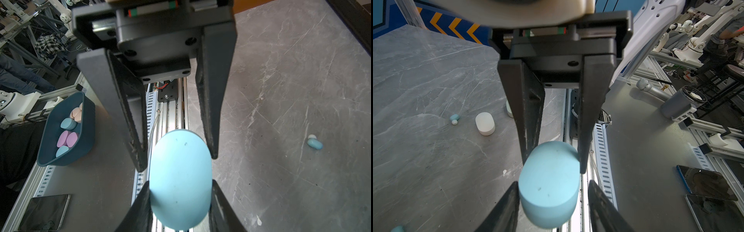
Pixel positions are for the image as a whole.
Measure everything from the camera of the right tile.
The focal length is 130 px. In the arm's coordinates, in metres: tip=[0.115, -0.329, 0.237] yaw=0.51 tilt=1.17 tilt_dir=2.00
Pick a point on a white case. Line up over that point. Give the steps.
White case: at (485, 123)
Spot straight below the gripper: (552, 188)
Gap right in the image: about -0.136 m
Gap up in the image: about 0.176 m
Image right, in the arm's axes = (cos(yaw), sin(yaw)) = (cos(0.51), sin(0.51)) = (0.873, 0.488)
Image up, in the arm's axes = (-sin(yaw), cos(yaw)) = (-0.488, 0.873)
Move = gap right * image right + gap up * image up = -0.136 * (0.873, 0.488) + 0.176 * (-0.488, 0.873) = (-0.205, 0.087) m
New position = tip + move = (0.115, -0.329) + (-0.205, 0.087) = (-0.090, -0.242) m
Distance to move = sqrt((-0.205)^2 + 0.087^2) = 0.223 m
Lined up already (within 0.02 m)? 0.223 >= 0.02, so no
